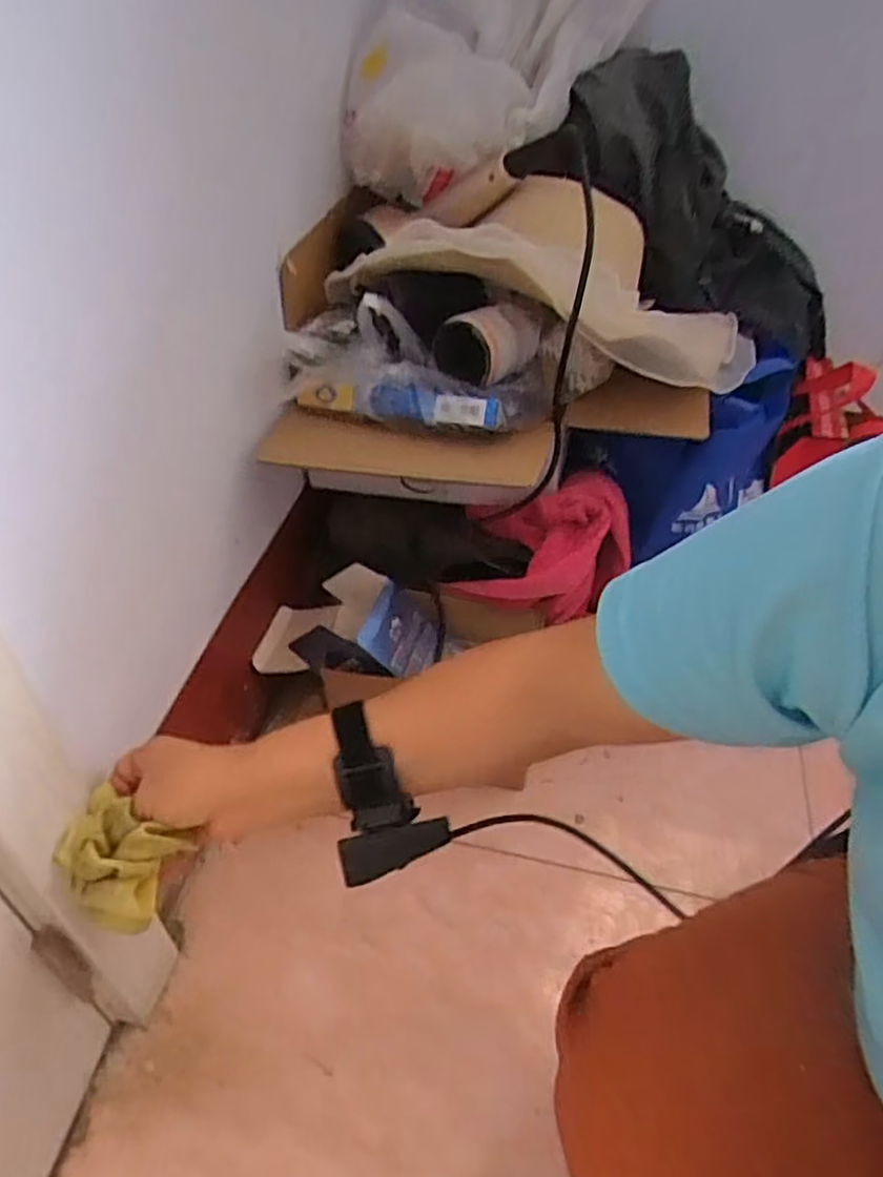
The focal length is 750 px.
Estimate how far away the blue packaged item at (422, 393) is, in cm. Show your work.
Opposite edges: (301, 391), (541, 418)
True size ≈ 21.6 cm
Size in the image = √((541 − 301)² + (418 − 391)²) = 242 px
Depth = focal length × true size ÷ size in the image = 750 × 21.6 ÷ 242 = 66.9 cm
